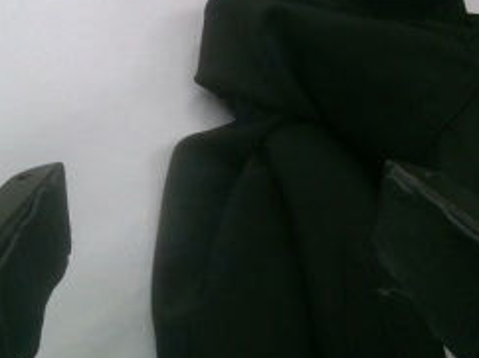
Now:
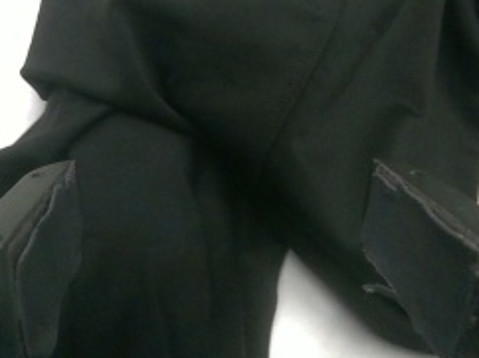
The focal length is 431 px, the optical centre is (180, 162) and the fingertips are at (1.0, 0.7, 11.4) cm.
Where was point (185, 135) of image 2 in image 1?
[345, 146]
